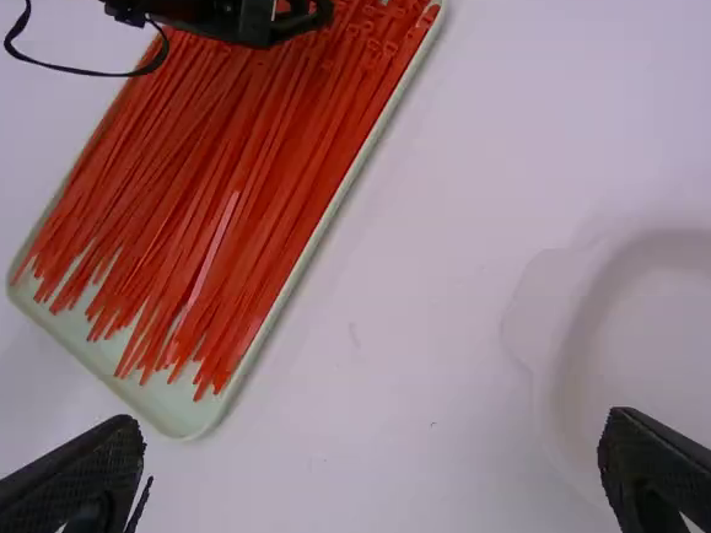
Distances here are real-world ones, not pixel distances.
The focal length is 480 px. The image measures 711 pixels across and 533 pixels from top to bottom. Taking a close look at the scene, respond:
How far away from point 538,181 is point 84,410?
36.1 centimetres

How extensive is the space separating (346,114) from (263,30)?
3.50 inches

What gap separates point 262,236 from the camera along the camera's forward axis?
33.8 centimetres

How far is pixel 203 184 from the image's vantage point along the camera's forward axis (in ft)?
1.227

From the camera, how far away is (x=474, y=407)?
0.266 metres

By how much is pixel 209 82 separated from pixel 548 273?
12.55 inches

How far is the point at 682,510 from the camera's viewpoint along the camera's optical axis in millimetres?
71

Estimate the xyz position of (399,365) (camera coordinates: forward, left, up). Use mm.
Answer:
(288, -27, -59)

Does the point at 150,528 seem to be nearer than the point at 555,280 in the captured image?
No

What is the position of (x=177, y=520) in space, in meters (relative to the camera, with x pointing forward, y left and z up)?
(0.312, 0.114, -0.163)

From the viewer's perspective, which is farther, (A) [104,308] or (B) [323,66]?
(A) [104,308]

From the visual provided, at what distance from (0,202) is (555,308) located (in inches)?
20.23

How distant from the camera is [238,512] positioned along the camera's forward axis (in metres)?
0.298

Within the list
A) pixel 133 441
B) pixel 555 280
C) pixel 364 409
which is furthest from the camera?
pixel 364 409

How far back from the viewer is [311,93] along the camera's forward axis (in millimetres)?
357

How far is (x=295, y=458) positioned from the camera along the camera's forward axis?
295mm

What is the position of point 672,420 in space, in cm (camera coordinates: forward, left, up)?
(22.8, -15.4, -7.5)

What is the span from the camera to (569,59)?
0.997ft

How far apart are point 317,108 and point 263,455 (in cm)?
24.0

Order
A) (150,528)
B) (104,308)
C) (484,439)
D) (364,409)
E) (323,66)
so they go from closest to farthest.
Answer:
1. (484,439)
2. (364,409)
3. (150,528)
4. (323,66)
5. (104,308)

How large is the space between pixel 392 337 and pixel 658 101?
21.1cm

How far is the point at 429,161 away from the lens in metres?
0.319

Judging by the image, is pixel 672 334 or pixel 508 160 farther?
pixel 508 160
